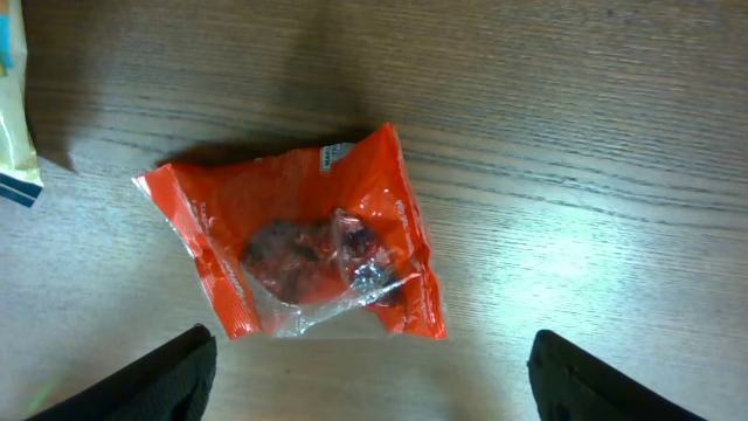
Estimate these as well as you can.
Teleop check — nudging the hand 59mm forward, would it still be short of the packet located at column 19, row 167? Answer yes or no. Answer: Yes.
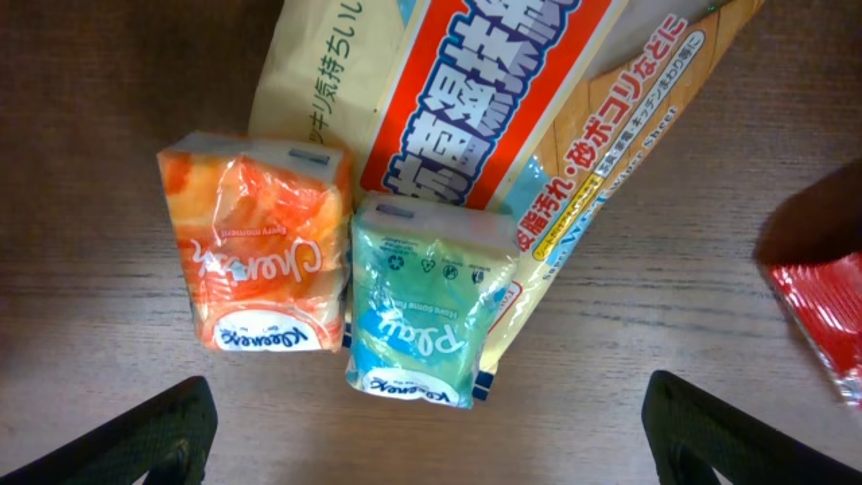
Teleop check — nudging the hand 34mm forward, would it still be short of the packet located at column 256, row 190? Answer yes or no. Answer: Yes.
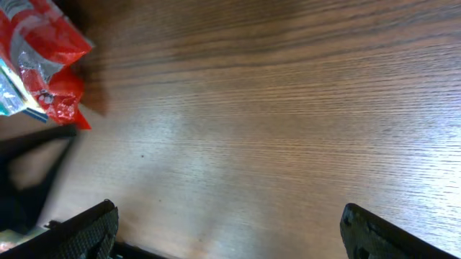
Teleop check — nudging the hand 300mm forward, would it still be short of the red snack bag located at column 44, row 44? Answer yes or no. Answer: No.
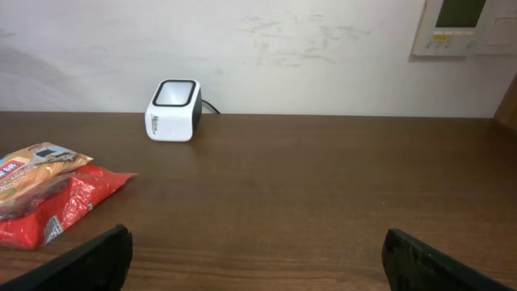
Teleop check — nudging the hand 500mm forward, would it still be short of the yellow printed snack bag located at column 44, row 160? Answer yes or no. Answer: No.
